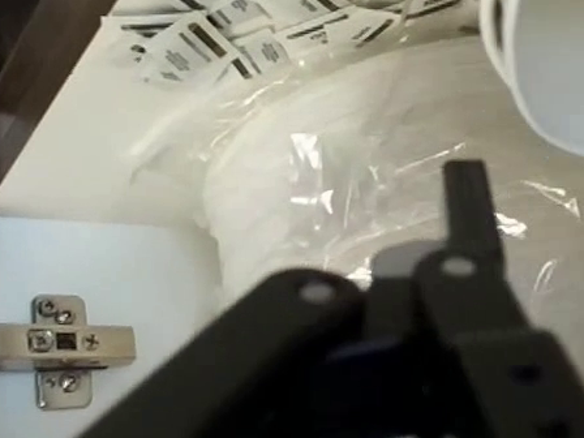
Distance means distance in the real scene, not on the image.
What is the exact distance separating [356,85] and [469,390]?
306 mm

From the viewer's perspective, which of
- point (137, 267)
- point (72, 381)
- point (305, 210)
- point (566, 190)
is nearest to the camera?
point (566, 190)

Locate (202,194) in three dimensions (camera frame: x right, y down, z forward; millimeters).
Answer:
(-45, -13, 501)

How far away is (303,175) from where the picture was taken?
37.5 cm

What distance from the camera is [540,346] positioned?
0.334 feet

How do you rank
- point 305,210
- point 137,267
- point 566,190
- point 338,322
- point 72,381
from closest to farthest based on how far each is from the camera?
point 338,322
point 566,190
point 305,210
point 72,381
point 137,267

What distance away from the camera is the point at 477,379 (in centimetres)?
9.6

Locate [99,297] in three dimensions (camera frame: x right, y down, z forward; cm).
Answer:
(-9.4, 3.8, 49.1)

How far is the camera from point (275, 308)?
0.118 metres

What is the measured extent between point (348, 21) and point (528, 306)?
139 mm

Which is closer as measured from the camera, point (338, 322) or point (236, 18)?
point (338, 322)

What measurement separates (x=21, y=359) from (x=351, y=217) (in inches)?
6.98

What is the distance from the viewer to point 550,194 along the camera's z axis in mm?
343

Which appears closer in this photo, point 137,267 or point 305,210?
point 305,210

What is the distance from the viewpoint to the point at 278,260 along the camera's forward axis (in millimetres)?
384

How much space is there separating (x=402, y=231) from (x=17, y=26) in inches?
41.22

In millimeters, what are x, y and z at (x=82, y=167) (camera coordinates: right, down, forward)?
(-97, -25, 459)

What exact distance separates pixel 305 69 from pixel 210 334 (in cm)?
30.8

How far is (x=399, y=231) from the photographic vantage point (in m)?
0.351

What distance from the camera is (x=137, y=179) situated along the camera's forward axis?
1.559 ft

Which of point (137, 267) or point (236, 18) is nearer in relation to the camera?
point (236, 18)

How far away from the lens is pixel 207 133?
0.441 meters

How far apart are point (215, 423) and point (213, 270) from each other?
1.402 feet
